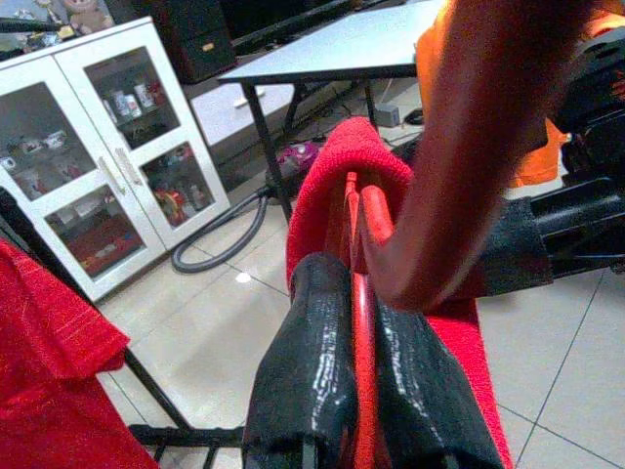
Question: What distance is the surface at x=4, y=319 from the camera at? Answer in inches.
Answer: Estimated at 18.6 in.

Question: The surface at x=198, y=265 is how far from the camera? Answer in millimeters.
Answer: It's about 1390 mm away.

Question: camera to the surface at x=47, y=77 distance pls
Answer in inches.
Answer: It's about 43.0 in away.

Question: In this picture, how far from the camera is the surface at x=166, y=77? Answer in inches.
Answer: Estimated at 52.4 in.

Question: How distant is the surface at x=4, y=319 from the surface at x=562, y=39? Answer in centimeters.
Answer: My estimate is 59.9 cm.

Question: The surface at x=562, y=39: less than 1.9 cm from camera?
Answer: No.

